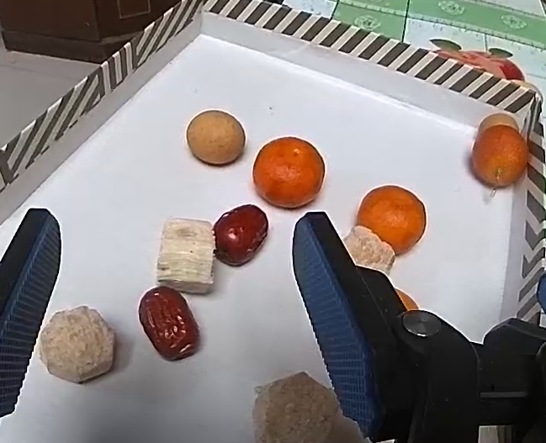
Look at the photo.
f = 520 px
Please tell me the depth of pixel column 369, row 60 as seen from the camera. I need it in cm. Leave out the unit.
29.5

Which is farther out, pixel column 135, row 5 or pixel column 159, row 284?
pixel column 135, row 5

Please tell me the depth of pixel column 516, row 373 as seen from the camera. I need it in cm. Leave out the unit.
8.2

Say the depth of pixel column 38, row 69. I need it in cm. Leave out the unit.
153.5

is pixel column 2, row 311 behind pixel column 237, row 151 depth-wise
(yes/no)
no

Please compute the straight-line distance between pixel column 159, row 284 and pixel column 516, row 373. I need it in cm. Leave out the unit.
14.9

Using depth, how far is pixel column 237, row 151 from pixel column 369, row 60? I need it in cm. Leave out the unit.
10.7

